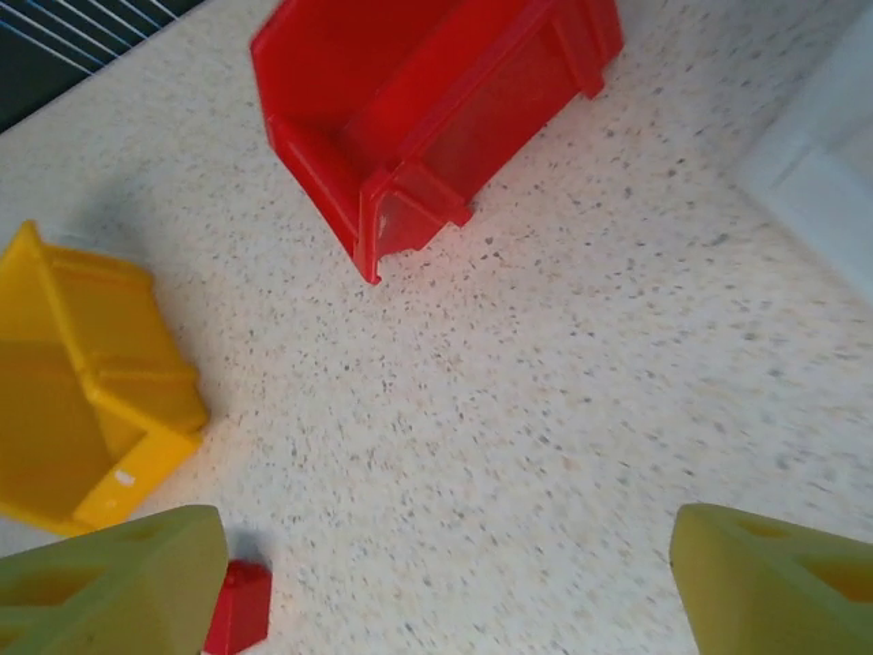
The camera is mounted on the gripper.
Q1. The red lego near (x=240, y=620) should sit in the middle of the final image. Trimming is not allowed, only adding canvas: which side, left or right?
A1. left

Q2. If the image were flipped top to bottom before planning, on which side, left or right, would the red lego near (x=240, y=620) appear?
A2. left

